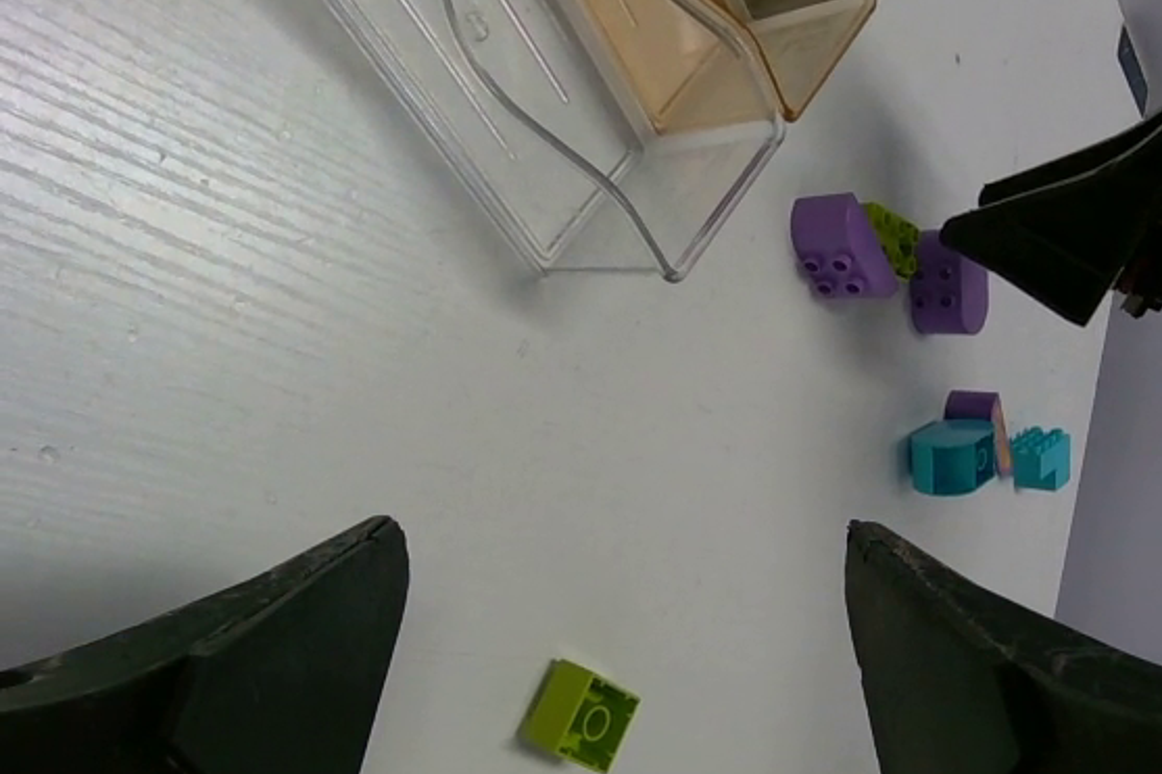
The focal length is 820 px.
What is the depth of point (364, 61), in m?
0.240
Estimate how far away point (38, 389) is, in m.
0.193
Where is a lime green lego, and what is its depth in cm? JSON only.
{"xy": [898, 234], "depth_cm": 43.1}
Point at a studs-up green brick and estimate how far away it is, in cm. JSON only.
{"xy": [576, 720], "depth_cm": 30.6}
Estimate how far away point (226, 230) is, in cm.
21.8
